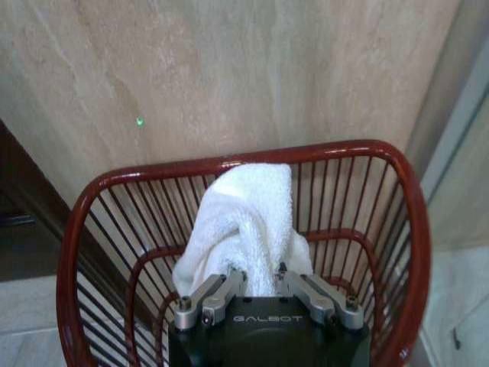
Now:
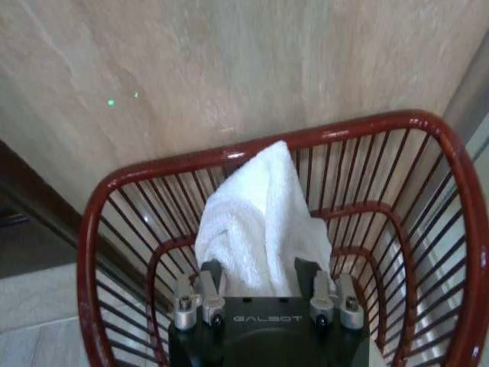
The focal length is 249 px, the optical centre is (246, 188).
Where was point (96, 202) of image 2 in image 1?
[86, 198]
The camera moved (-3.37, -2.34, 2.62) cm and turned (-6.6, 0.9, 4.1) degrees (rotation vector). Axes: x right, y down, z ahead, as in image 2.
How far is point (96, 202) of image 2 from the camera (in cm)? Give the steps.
In image 1: (86, 198)
Lens distortion: small
Corrected for the turn = (86, 198) rotated by (6.6, -0.9, -4.1) degrees = (81, 181)
Disparity in y = 181 - 202 = -21 px
Pixels from centre = 181 - 188 = -7 px
Depth = (focal length * move down - pixels from centre * move ahead) / disparity = (249 * (-2.34) - (-7) * 2.62) / (-21) = (-582.66 - (-18.34)) / (-21) = -564.32 / (-21) = 26.9 cm
